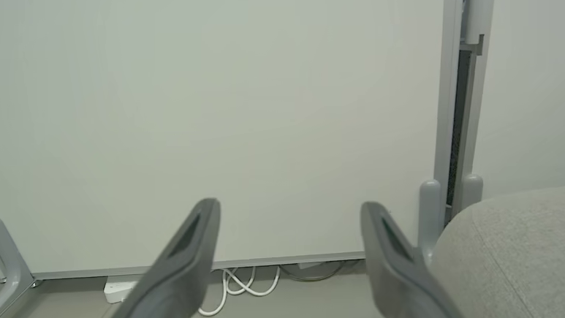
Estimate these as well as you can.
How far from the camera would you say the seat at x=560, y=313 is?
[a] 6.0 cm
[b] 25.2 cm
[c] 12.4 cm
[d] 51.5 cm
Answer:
b
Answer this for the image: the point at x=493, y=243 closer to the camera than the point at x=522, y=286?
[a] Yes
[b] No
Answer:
b
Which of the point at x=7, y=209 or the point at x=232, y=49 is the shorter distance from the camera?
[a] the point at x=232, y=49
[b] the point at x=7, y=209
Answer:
a
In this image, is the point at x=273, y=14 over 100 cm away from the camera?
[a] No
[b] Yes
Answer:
a
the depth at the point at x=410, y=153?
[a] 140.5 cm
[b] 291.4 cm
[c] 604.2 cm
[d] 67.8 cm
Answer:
d
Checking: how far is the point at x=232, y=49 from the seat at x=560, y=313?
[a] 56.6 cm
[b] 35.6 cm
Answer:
a
